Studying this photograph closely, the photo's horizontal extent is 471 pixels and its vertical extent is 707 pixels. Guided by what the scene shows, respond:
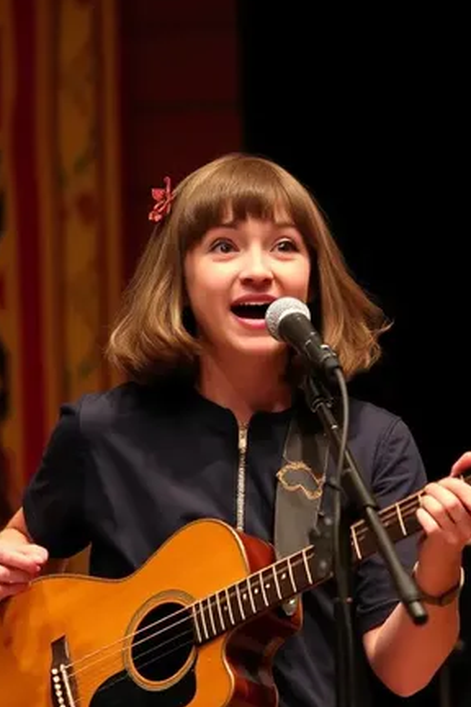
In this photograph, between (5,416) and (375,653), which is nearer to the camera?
(375,653)

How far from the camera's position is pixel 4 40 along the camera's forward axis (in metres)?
10.0

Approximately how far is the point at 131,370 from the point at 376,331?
0.46m

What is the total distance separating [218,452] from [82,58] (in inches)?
177

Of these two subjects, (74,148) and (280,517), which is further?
(74,148)

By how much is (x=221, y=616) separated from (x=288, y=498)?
438 mm

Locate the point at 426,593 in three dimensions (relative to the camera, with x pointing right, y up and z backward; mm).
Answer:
(291, -366, -4878)

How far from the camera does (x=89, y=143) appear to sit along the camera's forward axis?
991cm

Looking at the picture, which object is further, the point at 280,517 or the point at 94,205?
the point at 94,205

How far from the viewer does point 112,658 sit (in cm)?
531

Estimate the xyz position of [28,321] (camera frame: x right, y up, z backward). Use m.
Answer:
(-0.64, 0.10, -9.92)

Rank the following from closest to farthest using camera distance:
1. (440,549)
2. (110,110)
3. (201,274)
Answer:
(440,549), (201,274), (110,110)

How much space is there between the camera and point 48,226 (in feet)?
32.5

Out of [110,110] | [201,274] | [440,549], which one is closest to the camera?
[440,549]

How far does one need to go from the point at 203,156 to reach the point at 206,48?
0.34 meters

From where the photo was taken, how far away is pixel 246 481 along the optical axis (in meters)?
5.51

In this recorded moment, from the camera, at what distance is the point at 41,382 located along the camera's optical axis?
32.3 ft

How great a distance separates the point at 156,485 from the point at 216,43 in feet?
14.9

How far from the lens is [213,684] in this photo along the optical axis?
494cm

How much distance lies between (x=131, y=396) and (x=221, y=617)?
2.81 ft

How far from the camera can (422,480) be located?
18.2ft

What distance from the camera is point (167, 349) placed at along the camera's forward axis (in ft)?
18.7

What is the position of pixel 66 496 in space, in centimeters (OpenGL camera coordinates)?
(-30, -25, -568)
